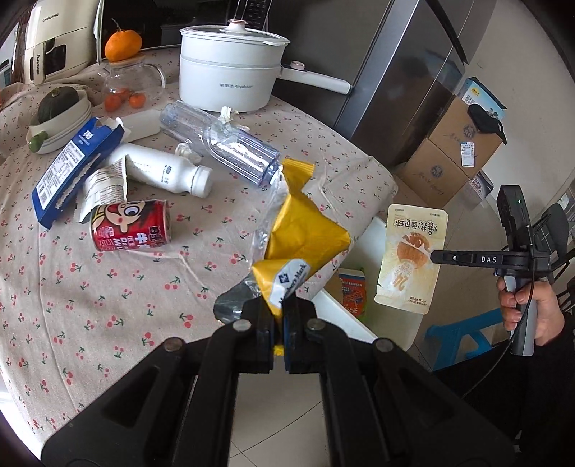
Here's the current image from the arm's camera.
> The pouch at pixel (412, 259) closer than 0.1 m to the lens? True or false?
false
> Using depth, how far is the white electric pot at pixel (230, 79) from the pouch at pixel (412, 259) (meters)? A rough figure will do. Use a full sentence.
distance from the white electric pot at pixel (230, 79) to the pouch at pixel (412, 259) is roughly 0.42 m
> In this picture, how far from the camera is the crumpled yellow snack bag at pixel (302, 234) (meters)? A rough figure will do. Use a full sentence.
The depth of the crumpled yellow snack bag at pixel (302, 234) is 0.11 m.
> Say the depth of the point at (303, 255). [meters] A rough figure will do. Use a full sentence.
The depth of the point at (303, 255) is 0.10 m.
